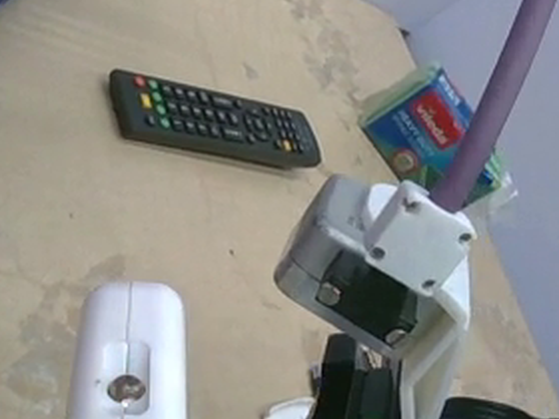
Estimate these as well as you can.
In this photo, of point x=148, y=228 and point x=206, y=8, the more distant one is point x=206, y=8.
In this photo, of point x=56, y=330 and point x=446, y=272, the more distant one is point x=56, y=330.
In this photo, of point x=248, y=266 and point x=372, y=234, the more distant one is point x=248, y=266.
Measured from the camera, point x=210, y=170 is 540 mm away.
